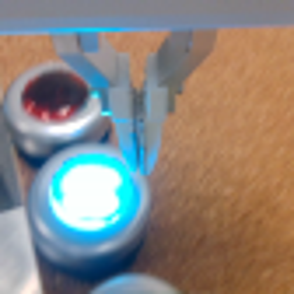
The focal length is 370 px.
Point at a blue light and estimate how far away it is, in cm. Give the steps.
Position in the image: (89, 190)
Opposite edges: (50, 192), (131, 192)
Size in pixels = 131 - 50 = 81 px
True size ≈ 4.3 cm
Depth = focal length * true size / size in pixels = 370 * 4.3 / 81 = 19.6 cm
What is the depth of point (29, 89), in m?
0.236
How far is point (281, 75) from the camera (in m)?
0.319
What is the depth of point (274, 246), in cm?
23.2
